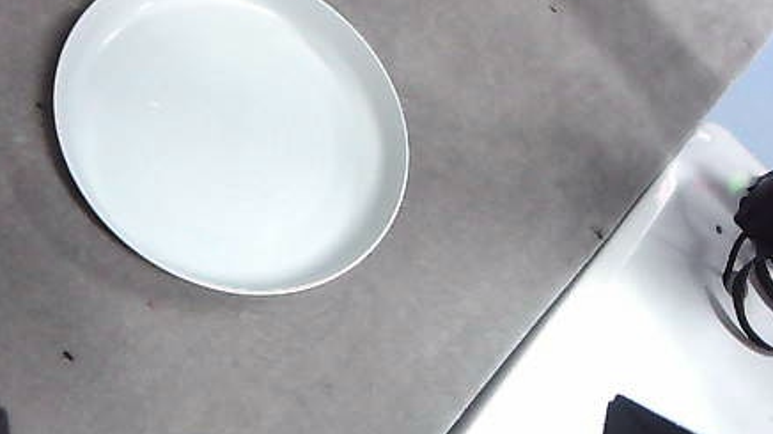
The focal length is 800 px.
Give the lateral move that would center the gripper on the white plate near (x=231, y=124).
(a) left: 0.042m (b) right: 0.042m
(a) left: 0.042m

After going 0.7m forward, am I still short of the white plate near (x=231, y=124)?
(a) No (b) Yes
(a) No

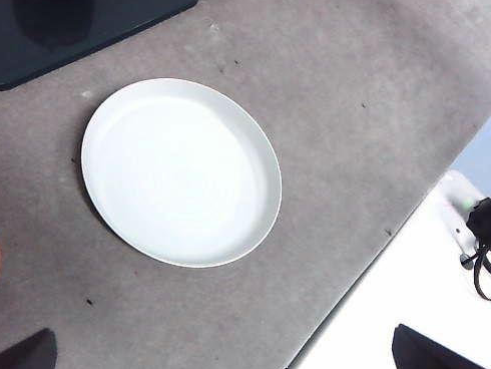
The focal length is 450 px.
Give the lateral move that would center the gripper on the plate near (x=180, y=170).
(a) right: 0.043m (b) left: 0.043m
(b) left: 0.043m

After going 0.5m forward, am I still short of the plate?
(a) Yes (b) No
(b) No

